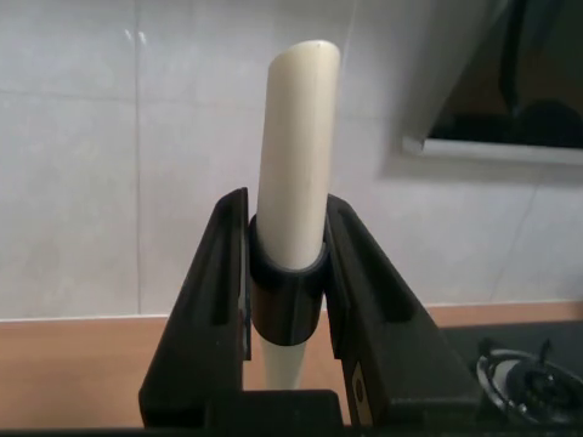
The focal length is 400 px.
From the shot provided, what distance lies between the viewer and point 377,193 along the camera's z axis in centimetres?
80.3

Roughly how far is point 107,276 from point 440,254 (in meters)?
0.707

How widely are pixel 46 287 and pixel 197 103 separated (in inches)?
17.53

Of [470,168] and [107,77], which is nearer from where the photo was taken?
[107,77]

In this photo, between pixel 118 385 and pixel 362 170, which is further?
pixel 362 170

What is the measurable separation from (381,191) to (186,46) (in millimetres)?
454

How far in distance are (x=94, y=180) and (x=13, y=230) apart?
0.168 m

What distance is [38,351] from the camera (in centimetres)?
56.9

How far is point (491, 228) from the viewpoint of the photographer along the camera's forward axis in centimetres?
89.6

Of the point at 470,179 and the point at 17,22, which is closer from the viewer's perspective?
the point at 17,22

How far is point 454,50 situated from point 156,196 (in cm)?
57.2

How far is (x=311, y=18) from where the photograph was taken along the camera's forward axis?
24.73 inches

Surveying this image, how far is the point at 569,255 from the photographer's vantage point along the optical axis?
95.7 cm

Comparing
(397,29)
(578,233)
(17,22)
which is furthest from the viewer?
(578,233)

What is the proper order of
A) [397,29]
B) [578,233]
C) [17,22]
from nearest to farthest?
[17,22] → [397,29] → [578,233]

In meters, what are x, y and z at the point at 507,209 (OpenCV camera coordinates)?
(0.456, -0.019, 0.873)

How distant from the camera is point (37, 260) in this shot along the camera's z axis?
0.664m

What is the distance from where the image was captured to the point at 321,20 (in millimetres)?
633

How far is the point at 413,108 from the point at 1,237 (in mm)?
774

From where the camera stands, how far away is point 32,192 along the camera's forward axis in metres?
0.609

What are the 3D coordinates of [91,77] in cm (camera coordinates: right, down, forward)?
(-30.3, -21.5, 56.6)

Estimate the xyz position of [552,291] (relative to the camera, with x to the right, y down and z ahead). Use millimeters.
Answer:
(630, 179, 999)

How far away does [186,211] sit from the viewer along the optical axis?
70.9cm
